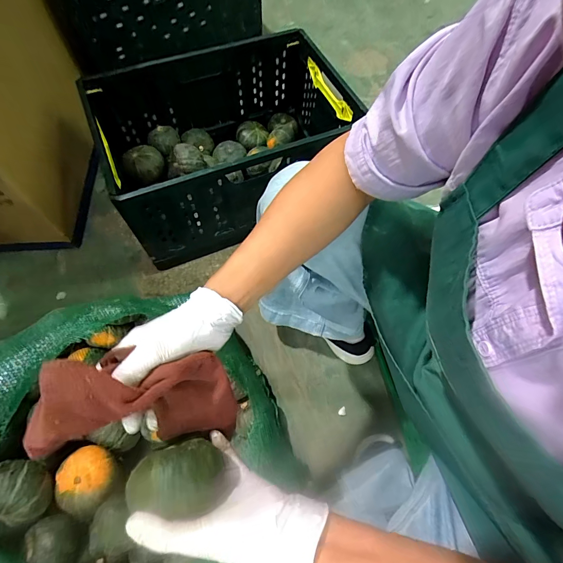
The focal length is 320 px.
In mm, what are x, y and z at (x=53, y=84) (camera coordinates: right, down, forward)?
(-542, -469, 767)

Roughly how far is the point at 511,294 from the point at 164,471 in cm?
29.9

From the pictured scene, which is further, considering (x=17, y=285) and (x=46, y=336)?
(x=17, y=285)

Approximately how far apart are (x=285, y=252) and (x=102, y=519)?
1.835ft

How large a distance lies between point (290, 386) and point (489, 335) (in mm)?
604

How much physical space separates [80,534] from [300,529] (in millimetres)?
541

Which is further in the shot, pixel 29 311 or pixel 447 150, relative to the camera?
pixel 29 311

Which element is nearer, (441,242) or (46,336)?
(441,242)

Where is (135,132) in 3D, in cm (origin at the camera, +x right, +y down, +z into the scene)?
(-40.9, -41.9, 90.3)

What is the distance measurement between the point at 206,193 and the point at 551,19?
62.4 centimetres

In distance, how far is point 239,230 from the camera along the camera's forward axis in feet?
2.88

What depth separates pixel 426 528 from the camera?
1.146ft

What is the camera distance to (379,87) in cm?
122.5

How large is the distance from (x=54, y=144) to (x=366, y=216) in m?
0.95

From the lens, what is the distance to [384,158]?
29.2 cm

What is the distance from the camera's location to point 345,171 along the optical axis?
343mm

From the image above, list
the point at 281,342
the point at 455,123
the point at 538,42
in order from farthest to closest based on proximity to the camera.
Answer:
the point at 281,342
the point at 455,123
the point at 538,42

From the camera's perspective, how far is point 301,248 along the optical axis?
14.13 inches

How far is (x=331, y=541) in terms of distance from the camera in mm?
265

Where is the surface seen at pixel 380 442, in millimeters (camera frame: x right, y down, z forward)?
(207, 336, 672)

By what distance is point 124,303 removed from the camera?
2.163 ft

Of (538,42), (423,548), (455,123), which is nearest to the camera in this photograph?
(538,42)

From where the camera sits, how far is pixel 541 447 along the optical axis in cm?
19.7
